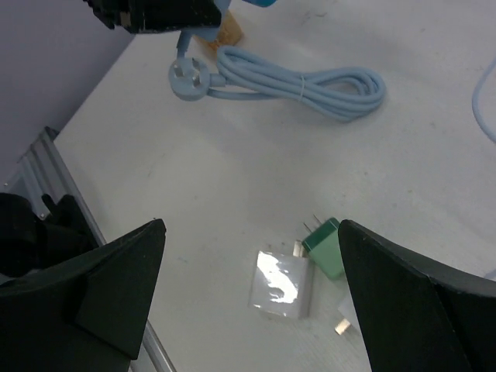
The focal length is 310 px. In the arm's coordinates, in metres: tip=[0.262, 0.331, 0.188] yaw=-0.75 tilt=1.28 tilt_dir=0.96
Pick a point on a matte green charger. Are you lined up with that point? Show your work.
Matte green charger: pixel (321, 244)
Where the gripper would land if it went straight down: (325, 265)
Offset right in the picture ≈ -0.002 m
Offset up in the picture ≈ 0.018 m
Picture right, in the arm's axes = (cos(yaw), sin(yaw)) = (cos(-0.75), sin(-0.75)) = (0.732, -0.682)
Picture up, in the arm's axes = (-sin(yaw), cos(yaw)) = (0.682, 0.732)
Move = offset right · picture right + offset up · picture up = -0.002 · (0.732, -0.682) + 0.018 · (0.682, 0.732) = (0.011, 0.015) m
Target = tip + move = (0.262, 0.331) + (0.011, 0.015) = (0.273, 0.346) m
Length of the move = √(0.011² + 0.015²) = 0.019 m
Lined up (within 0.02 m)? 0.019 < 0.02, so yes
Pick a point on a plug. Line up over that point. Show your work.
Plug: pixel (188, 73)
Where the gripper would land if it went straight down: (325, 265)
Offset right in the picture ≈ -0.082 m
Offset up in the picture ≈ 0.160 m
Picture right, in the arm's axes = (cos(yaw), sin(yaw)) = (cos(-0.75), sin(-0.75)) = (0.732, -0.682)
Picture up, in the arm's axes = (-sin(yaw), cos(yaw)) = (0.682, 0.732)
Move = offset right · picture right + offset up · picture up = -0.082 · (0.732, -0.682) + 0.160 · (0.682, 0.732) = (0.049, 0.173) m
Target = tip + move = (0.262, 0.331) + (0.049, 0.173) = (0.311, 0.504) m
Length of the move = √(0.049² + 0.173²) = 0.180 m
Lined up already (within 0.02 m)? 0.180 ≥ 0.02, so no
